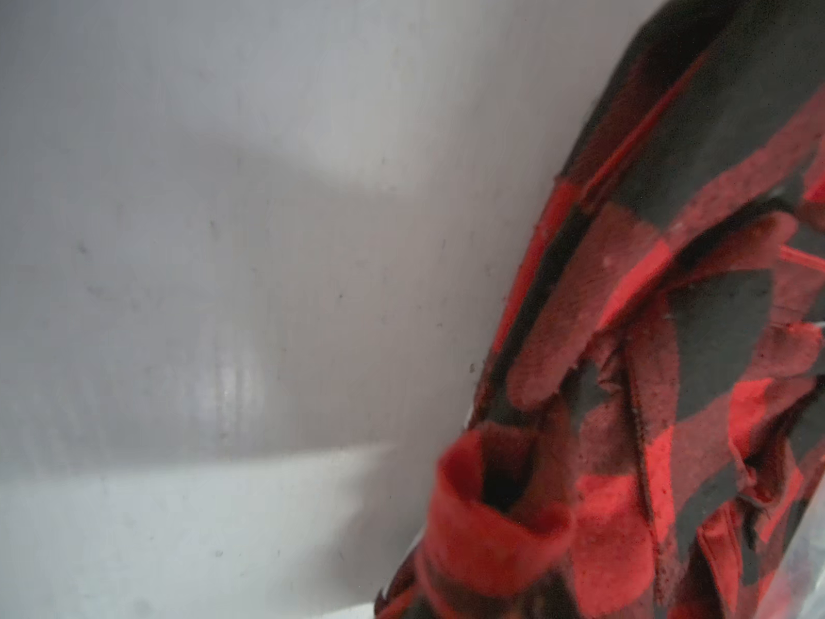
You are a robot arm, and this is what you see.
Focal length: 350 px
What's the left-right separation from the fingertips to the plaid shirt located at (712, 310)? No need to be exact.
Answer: 2 in to the right
